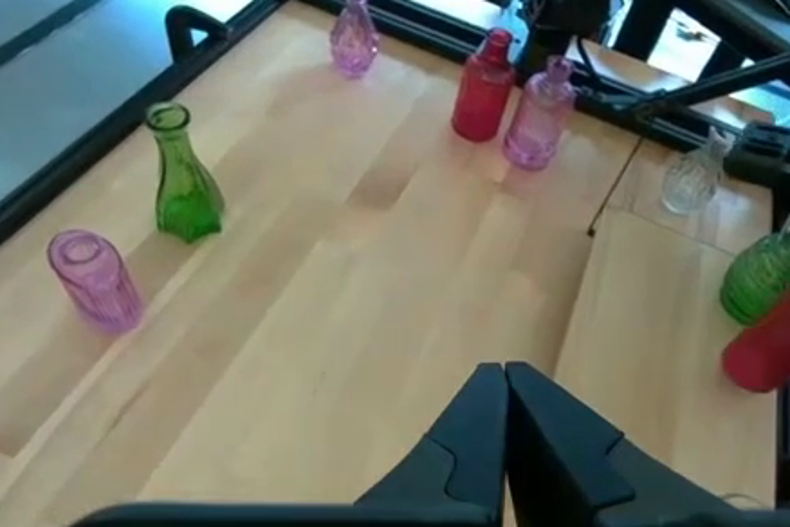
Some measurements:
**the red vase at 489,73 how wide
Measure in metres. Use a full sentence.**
The breadth of the red vase at 489,73 is about 0.056 metres.

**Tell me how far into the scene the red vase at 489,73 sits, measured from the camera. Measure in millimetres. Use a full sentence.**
From the lens, the red vase at 489,73 is about 660 millimetres away.

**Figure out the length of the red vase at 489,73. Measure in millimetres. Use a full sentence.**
The real-world length of the red vase at 489,73 comes to approximately 126 millimetres.

